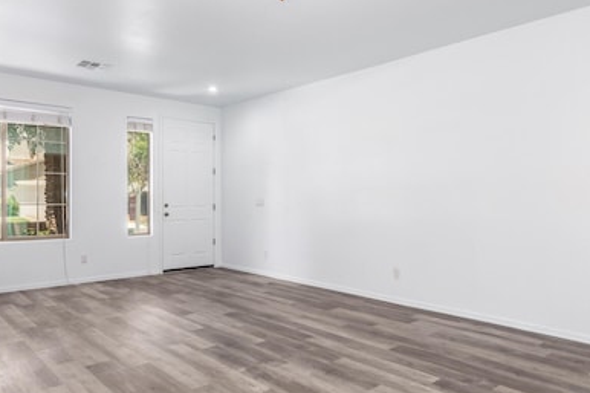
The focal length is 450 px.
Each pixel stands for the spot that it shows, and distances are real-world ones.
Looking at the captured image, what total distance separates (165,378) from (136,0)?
280 centimetres

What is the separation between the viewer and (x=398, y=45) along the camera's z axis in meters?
4.49

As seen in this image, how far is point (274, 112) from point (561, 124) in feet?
13.2

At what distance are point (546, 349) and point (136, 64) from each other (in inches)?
199

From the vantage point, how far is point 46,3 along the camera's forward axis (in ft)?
12.0

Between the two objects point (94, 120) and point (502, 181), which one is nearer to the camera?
point (502, 181)

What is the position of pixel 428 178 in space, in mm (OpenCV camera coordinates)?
(1426, -194, 4646)

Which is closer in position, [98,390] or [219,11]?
[98,390]

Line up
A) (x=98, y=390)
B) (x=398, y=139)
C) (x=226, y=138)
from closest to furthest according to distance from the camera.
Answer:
(x=98, y=390) < (x=398, y=139) < (x=226, y=138)

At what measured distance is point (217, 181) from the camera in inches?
306

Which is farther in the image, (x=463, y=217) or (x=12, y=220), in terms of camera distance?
(x=12, y=220)

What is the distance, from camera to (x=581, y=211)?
3545mm

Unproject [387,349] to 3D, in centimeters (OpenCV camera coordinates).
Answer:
(74, 121, 348)

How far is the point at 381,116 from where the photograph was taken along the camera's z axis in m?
5.15

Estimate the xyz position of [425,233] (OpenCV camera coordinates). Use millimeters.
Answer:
(1404, 392, 4680)

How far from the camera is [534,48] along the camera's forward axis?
12.5 feet

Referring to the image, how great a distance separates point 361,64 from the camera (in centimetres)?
520

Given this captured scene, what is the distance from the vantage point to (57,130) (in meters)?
6.35

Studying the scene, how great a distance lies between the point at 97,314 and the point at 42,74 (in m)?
3.13

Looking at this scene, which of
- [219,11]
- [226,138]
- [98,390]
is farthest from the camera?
[226,138]

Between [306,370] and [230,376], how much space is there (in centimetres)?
52

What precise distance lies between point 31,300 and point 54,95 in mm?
2651

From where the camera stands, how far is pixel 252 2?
11.6ft
